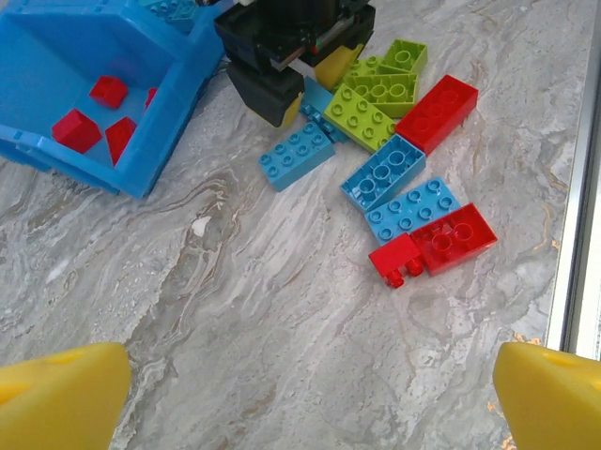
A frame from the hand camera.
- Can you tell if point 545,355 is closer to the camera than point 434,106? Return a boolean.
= true
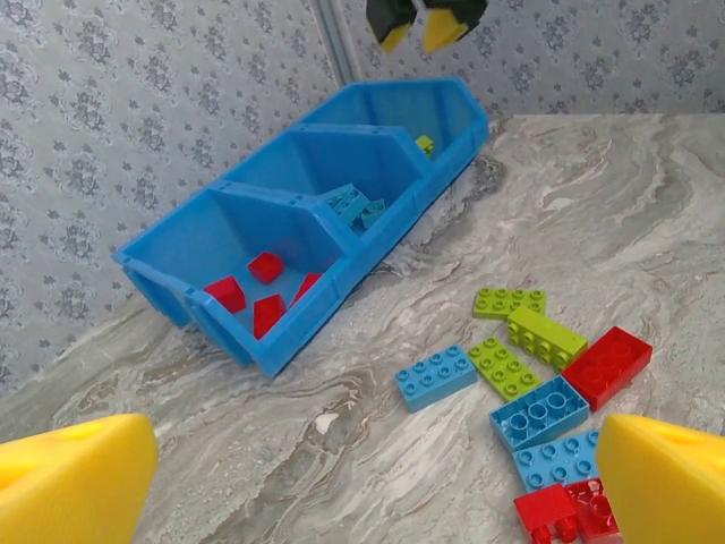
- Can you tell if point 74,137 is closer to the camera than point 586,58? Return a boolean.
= true
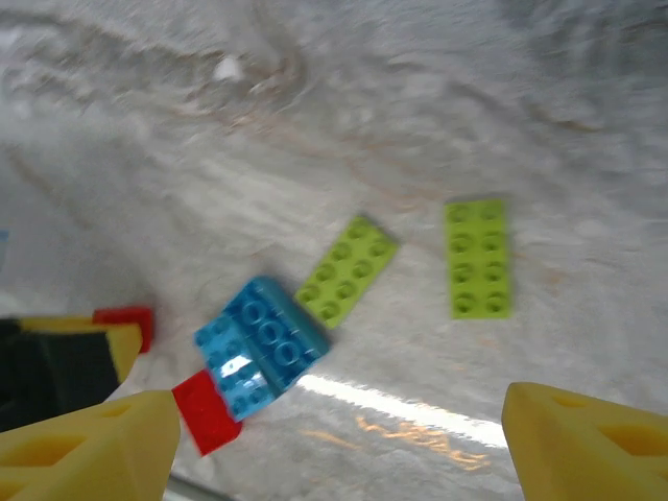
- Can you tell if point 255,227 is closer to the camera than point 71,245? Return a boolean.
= true
